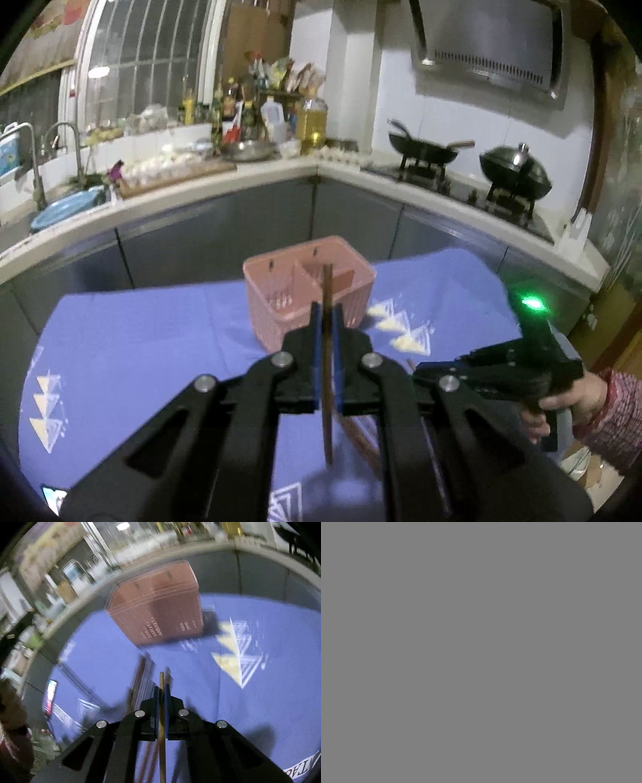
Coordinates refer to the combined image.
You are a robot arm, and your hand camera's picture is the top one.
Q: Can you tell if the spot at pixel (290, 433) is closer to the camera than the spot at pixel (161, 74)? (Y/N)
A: Y
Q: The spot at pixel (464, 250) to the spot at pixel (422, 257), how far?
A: ~7.1 inches
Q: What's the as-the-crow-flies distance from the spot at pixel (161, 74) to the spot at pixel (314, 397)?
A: ~59.4 inches
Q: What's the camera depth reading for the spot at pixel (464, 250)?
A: ~26.9 inches
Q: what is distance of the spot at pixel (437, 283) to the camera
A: ~20.6 inches
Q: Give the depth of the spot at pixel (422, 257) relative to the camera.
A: ~24.6 inches
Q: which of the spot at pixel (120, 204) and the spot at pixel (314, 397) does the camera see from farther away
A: The spot at pixel (120, 204)
